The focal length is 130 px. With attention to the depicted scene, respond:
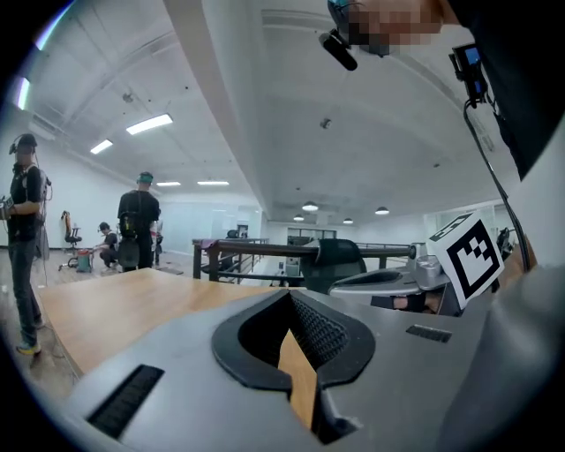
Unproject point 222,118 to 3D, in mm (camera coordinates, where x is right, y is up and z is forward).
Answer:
(-628, 1083, 1049)

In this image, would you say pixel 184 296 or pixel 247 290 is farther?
pixel 247 290

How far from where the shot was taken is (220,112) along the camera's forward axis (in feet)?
3.18

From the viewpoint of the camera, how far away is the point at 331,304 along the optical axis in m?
0.08

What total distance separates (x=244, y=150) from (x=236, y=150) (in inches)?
4.73

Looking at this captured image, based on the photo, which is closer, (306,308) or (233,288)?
(306,308)

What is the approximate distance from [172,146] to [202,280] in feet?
13.33

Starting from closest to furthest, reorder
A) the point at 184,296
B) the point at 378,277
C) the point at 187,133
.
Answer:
the point at 378,277 < the point at 184,296 < the point at 187,133

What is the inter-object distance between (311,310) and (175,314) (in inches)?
24.35

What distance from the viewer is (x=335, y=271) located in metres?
0.82

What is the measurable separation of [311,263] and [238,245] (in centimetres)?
53.7

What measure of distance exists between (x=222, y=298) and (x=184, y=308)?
20.1 centimetres

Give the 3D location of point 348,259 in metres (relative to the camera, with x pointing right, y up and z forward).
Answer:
(0.453, -0.241, 0.874)

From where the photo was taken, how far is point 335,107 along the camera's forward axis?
1.75 meters

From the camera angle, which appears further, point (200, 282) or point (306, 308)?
point (200, 282)

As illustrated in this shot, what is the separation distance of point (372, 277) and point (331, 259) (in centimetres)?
68.9

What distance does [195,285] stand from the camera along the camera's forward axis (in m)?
0.69

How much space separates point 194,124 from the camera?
2.23m

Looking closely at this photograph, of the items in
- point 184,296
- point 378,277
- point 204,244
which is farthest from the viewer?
point 204,244

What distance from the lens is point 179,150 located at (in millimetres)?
2913

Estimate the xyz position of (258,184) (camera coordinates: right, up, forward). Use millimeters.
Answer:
(-573, 903, 2809)

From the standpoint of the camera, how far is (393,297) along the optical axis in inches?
4.00

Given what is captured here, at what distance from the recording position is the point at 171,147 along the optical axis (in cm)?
271.7
